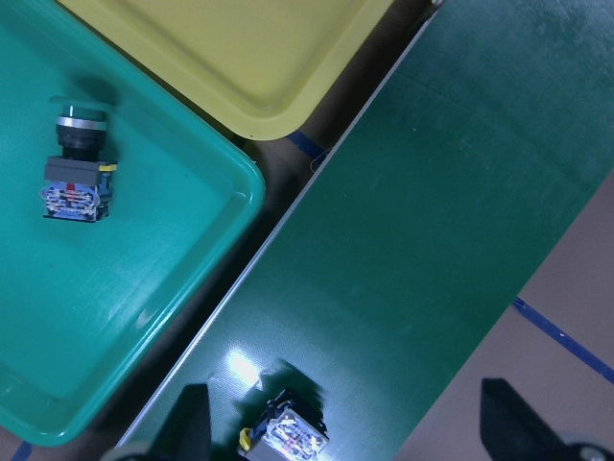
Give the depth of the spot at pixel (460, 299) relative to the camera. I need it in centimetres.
28.4 cm.
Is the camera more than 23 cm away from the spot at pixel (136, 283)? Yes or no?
Yes.
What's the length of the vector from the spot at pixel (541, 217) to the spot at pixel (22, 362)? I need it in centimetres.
37.6 cm.
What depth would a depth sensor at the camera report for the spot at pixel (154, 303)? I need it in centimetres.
32.4 cm.
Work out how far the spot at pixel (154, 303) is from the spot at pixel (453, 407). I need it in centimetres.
25.5 cm.
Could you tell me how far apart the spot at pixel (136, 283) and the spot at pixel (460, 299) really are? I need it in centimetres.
22.7 cm.
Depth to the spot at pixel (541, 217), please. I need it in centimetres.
28.2 cm.
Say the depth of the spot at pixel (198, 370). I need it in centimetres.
27.4 cm.
